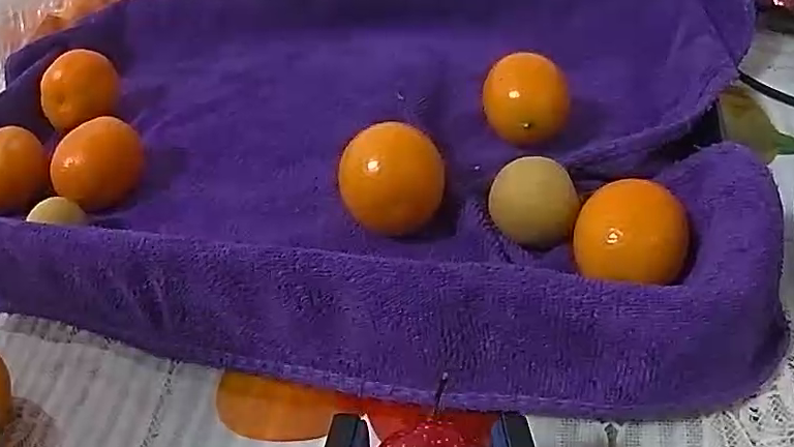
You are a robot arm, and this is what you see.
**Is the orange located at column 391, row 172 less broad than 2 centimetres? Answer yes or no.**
No.

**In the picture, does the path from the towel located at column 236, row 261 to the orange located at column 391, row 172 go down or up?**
Up.

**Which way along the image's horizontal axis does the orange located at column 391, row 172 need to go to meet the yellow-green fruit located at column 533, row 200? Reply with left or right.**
Right.

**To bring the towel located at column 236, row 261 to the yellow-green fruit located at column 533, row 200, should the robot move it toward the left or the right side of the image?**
Right.

